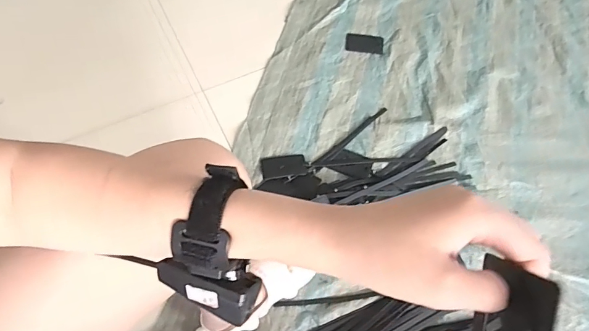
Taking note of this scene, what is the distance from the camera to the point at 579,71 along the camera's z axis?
1034 millimetres

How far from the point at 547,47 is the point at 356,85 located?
564 mm

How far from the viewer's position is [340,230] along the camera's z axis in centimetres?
20.6

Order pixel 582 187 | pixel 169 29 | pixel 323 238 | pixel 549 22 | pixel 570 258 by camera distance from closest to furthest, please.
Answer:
pixel 323 238 < pixel 570 258 < pixel 582 187 < pixel 549 22 < pixel 169 29

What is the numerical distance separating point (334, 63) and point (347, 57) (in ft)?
0.142

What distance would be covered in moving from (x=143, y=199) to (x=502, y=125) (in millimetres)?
936

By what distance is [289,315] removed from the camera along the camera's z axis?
73.5 centimetres

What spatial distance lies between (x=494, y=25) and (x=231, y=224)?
1.152m

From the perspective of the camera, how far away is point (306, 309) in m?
0.739

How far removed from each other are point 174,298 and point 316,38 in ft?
2.434

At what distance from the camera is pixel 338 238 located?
206mm

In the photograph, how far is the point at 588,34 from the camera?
43.19 inches

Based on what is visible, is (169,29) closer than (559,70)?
No

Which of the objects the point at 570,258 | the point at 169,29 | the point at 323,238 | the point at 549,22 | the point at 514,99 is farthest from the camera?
the point at 169,29

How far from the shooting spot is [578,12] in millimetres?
1143

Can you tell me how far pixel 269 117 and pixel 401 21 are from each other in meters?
0.503

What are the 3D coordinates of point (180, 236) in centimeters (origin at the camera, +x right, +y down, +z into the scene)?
(-6.7, 4.2, 22.8)

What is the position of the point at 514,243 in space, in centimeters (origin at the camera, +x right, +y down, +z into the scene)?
(10.9, 3.9, 19.3)

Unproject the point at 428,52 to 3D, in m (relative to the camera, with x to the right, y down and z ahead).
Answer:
(0.361, -0.305, 1.052)

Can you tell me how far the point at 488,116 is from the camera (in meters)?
0.953

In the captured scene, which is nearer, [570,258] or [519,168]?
[570,258]

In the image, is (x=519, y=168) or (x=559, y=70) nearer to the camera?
(x=519, y=168)

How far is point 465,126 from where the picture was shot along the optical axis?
93.2cm
